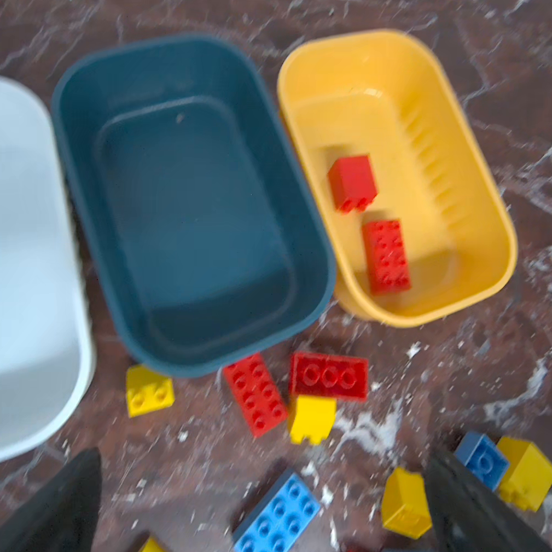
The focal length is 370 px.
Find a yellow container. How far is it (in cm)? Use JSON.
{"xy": [368, 97], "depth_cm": 39.8}
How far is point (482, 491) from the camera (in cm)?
7.5
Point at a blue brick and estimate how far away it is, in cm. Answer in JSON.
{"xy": [280, 516], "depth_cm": 27.3}
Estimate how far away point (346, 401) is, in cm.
32.5
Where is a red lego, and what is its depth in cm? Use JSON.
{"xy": [255, 391], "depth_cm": 29.5}
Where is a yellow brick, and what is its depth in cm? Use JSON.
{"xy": [404, 505], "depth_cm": 28.4}
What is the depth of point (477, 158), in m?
0.330
